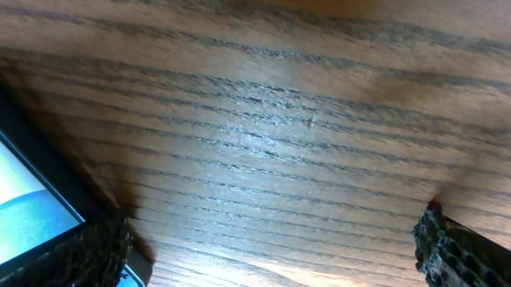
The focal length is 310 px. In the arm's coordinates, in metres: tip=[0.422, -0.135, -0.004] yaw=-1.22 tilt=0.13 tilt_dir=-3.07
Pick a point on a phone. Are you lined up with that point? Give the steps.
Phone: pixel (36, 203)
Spot straight below the gripper: (275, 219)
Error right in the image ≈ -0.066 m
Error up in the image ≈ 0.014 m
Image right, in the arm's axes = (cos(yaw), sin(yaw)) = (cos(-1.22), sin(-1.22)) = (0.344, -0.939)
Image up, in the arm's axes = (-sin(yaw), cos(yaw)) = (0.939, 0.344)
Move = error right * image right + error up * image up = -0.066 * (0.344, -0.939) + 0.014 * (0.939, 0.344) = (-0.010, 0.067) m
Target = tip + move = (0.422, -0.135) + (-0.010, 0.067) = (0.412, -0.068) m
Distance to move = sqrt((-0.010)^2 + 0.067^2) = 0.068 m
Lined up (within 0.02 m)? 0.068 >= 0.02, so no
